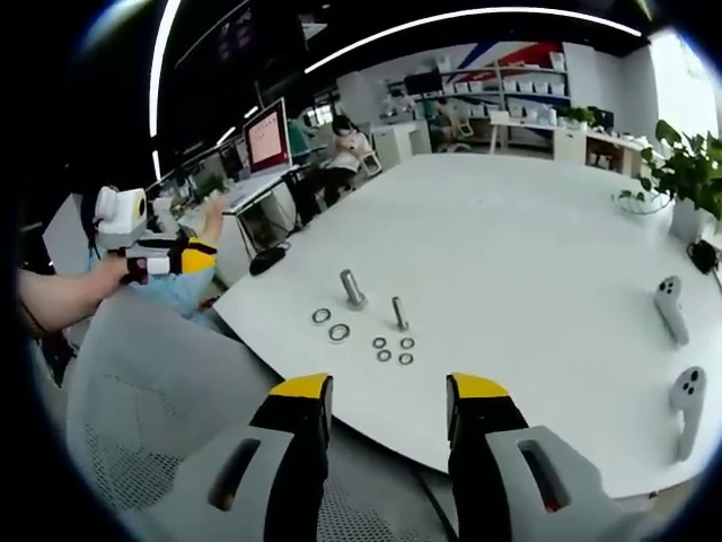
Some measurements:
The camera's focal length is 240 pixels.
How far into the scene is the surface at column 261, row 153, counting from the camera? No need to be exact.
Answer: 0.8 m
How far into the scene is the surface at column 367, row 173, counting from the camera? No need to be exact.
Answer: 2.6 m
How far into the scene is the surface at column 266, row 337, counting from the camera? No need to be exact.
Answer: 0.4 m
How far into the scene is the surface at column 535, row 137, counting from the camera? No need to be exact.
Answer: 3.4 m
